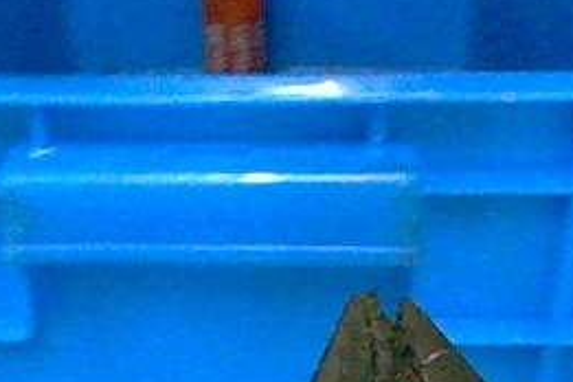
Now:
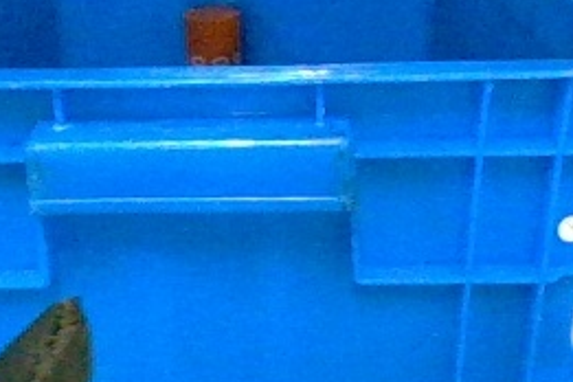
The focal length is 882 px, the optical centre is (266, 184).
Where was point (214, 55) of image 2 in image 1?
[232, 26]
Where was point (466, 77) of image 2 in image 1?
[569, 97]
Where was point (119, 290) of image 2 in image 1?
[119, 348]
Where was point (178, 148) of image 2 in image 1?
[193, 181]
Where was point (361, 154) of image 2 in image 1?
[428, 191]
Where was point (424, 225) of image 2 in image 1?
[503, 275]
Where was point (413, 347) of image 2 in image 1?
out of view
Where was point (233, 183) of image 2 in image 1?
[263, 226]
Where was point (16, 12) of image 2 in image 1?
out of view
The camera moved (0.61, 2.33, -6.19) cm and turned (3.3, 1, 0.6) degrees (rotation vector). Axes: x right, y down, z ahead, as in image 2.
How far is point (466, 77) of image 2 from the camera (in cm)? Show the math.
Match in image 1: (569, 97)
Lens distortion: small
Without the rotation = (569, 97) rotated by (-3.3, -1, -0.6) degrees = (550, 145)
Parallax in x = 550 - 466 = 84 px
Pixels from centre = 550 - 266 = 284 px
Depth = (focal length * move right - pixels from centre * move ahead) / parallax = (882 * 0.61 - 284 * (-6.19)) / 84 = (538.02 - (-1757.96)) / 84 = 2295.98 / 84 = 27.3 cm
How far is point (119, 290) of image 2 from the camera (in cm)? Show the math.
Match in image 1: (119, 348)
Lens distortion: small
Without the rotation = (119, 348) rotated by (-3.3, -1, -0.6) degrees = (103, 403)
Parallax in y = 403 - 290 = 113 px
Pixels from centre = 403 - 184 = 219 px
Depth = (focal length * move down - pixels from centre * move ahead) / parallax = (882 * 2.33 - 219 * (-6.19)) / 113 = (2055.06 - (-1355.61)) / 113 = 3410.67 / 113 = 30.2 cm
